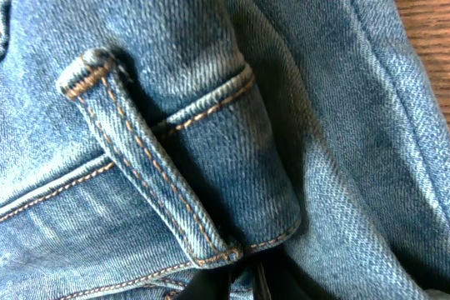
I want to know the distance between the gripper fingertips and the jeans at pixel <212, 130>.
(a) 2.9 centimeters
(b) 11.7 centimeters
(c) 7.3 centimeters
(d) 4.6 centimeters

(d)

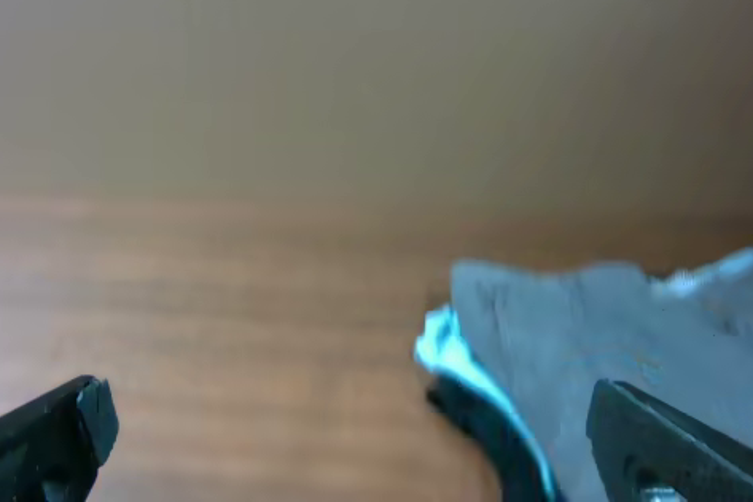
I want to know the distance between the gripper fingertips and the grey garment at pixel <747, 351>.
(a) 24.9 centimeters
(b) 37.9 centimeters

(b)

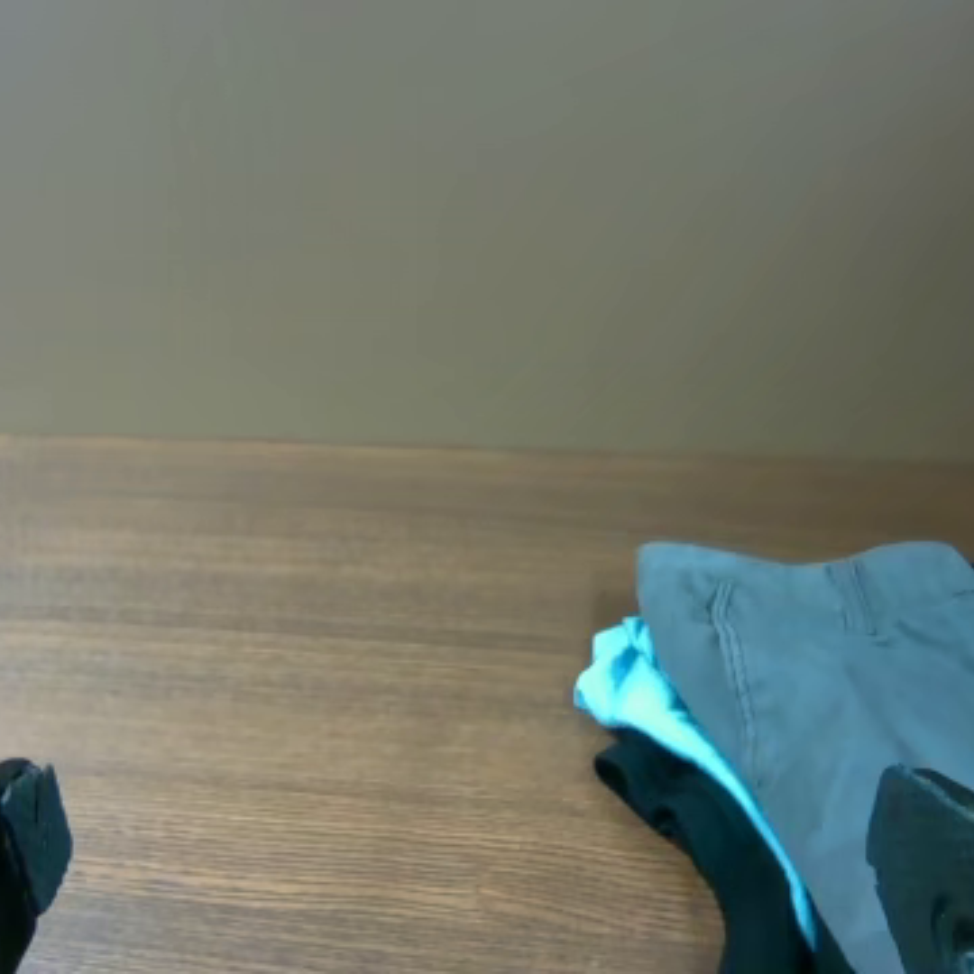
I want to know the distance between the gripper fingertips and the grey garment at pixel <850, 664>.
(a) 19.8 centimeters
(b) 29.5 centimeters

(b)

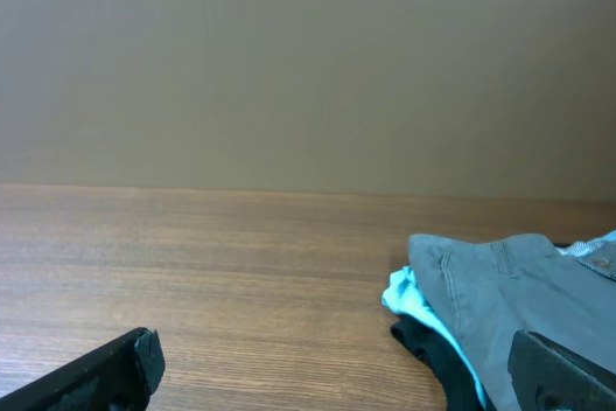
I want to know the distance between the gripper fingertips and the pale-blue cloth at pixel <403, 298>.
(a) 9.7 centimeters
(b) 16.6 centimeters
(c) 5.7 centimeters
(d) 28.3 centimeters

(d)

